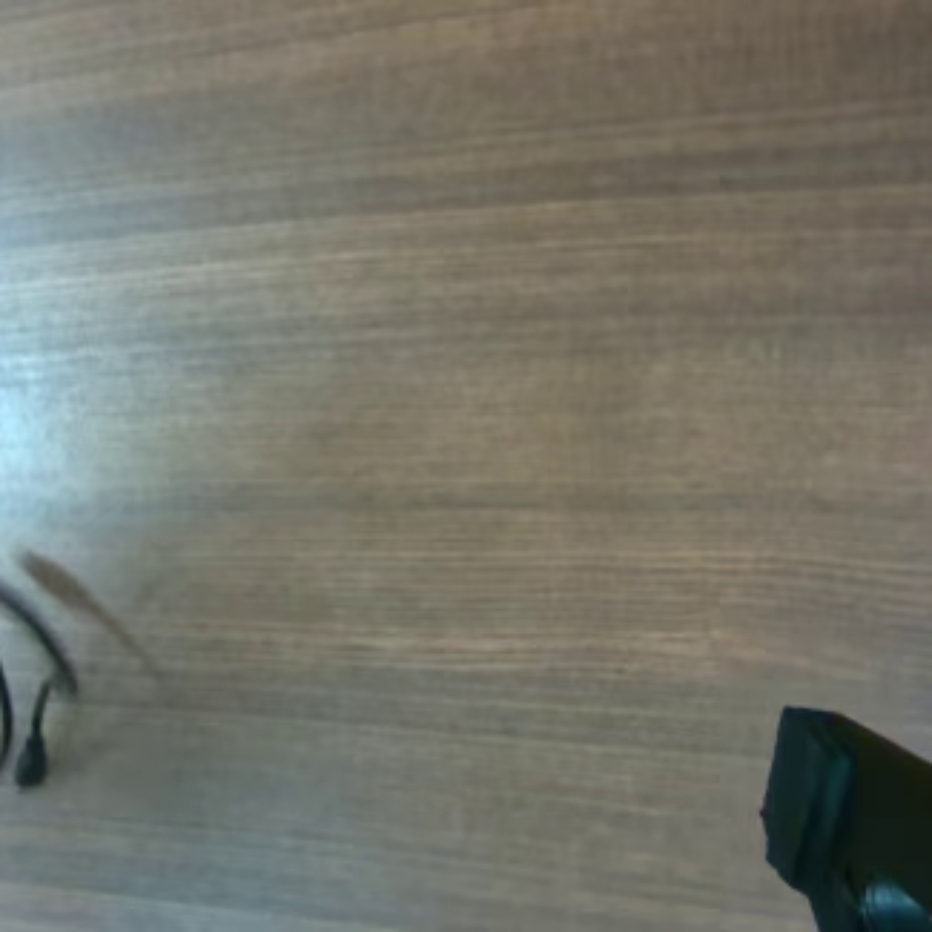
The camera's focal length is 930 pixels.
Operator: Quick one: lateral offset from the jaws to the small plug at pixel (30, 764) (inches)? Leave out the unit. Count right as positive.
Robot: -4.5
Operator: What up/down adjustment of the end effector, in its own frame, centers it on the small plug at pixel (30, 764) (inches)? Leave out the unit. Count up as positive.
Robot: -7.2
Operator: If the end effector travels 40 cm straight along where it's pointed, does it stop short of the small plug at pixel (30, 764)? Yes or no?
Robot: no
